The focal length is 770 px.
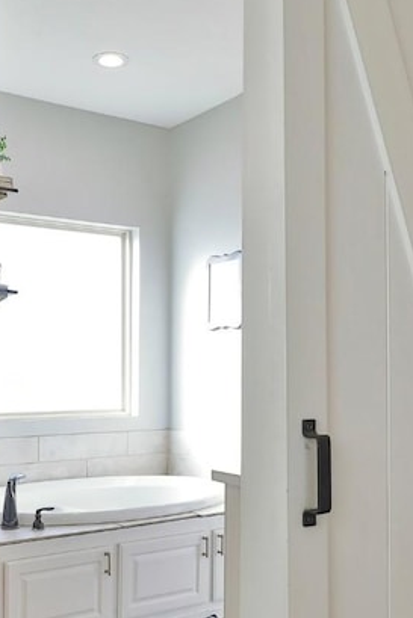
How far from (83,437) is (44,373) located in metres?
0.45

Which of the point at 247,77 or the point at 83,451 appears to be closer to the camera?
the point at 247,77

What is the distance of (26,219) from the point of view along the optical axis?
463 cm

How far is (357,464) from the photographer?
135 cm

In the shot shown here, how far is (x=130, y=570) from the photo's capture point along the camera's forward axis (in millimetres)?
3540

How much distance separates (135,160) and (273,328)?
3.93m

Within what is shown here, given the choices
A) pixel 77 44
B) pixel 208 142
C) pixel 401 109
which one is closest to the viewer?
pixel 401 109

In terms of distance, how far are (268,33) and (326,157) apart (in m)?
0.23

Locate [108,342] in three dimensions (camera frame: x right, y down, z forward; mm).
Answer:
(-636, 225, 4952)

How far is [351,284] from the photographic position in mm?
1385

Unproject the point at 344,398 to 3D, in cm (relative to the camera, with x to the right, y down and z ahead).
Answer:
(24, 16, 135)

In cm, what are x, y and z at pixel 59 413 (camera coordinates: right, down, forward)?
(-89, 64, 460)

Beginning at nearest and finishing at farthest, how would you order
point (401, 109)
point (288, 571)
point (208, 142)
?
point (288, 571), point (401, 109), point (208, 142)

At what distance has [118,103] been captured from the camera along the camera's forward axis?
4.77 m

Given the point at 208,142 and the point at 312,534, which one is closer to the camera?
the point at 312,534

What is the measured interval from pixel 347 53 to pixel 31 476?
11.3ft

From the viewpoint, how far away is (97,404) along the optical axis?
4.83m

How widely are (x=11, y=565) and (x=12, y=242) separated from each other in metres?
2.10

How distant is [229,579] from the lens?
198 centimetres

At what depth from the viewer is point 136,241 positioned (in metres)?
5.06

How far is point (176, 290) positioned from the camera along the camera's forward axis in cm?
509

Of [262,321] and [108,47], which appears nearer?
[262,321]

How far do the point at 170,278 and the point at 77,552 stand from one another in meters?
2.22
